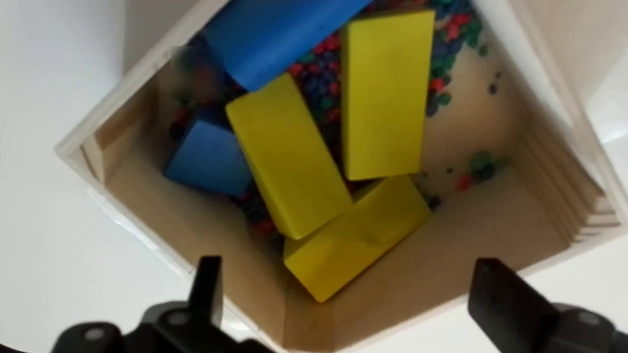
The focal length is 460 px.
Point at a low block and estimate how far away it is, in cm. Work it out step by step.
Position in the image: (359, 242)
Opposite edges: (296, 278), (414, 185)
Span in the image = √((414 - 296)² + (278 - 185)²) = 150 px
Real span ≈ 7.1 cm
Depth = focal length · real span / span in the image = 460 · 7.1 / 150 = 21.8 cm
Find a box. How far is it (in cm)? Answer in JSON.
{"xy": [513, 220], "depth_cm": 18.3}
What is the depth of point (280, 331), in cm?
20.6
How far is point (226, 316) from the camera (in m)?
0.27
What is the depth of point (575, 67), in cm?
18.2
